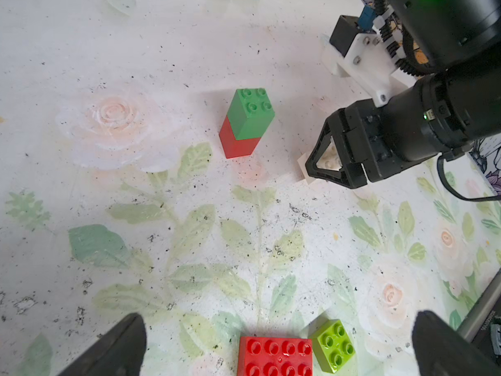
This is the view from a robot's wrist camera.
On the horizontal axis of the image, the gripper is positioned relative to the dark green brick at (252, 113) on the right.
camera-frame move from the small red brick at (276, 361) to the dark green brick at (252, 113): 24 mm to the left, 204 mm up and 28 mm forward
